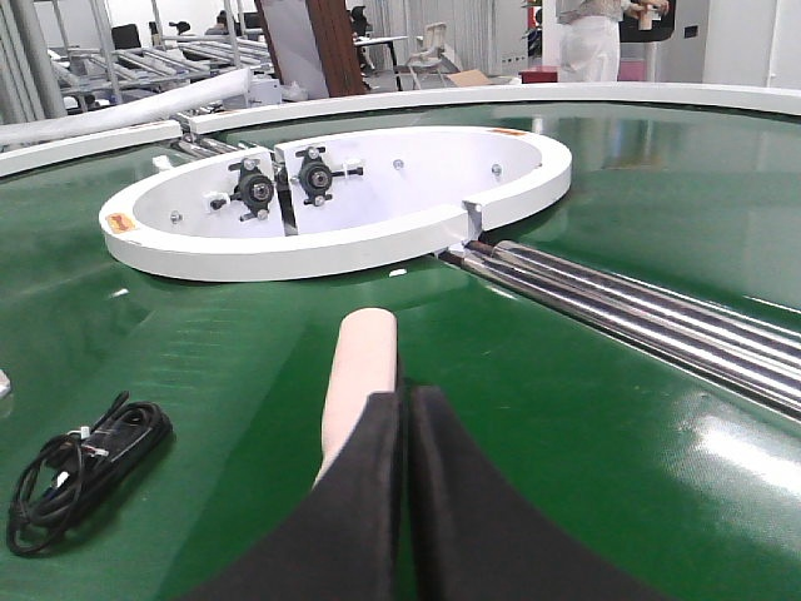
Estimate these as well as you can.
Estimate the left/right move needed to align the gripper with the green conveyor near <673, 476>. 147mm right
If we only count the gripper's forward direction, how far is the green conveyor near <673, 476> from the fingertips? 172mm
